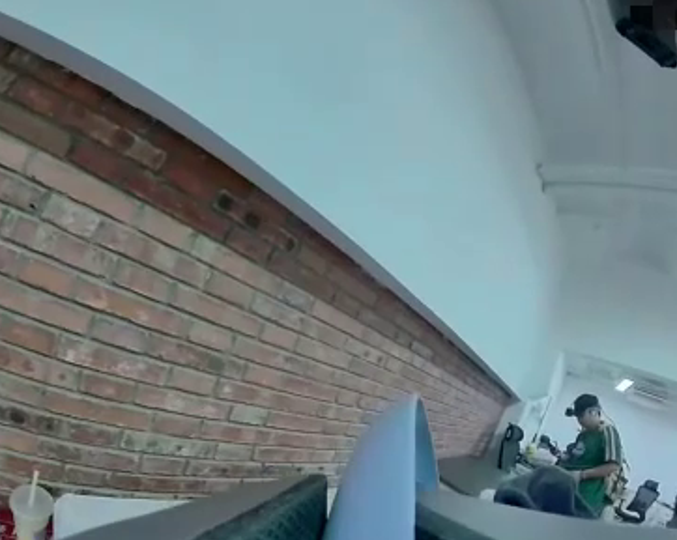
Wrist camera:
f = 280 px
How much farther away does the spot at (552, 118) sit than the spot at (440, 258)?

About 587 mm

What's the distance from my viewpoint to the spot at (481, 346)?

About 1288 mm

how far away is the spot at (85, 286) from the camera in this shot

About 454 mm

From where this photo was taken, how far away is the spot at (423, 286)?

About 921 mm

What's the camera's distance to the spot at (326, 114)?

About 612 mm

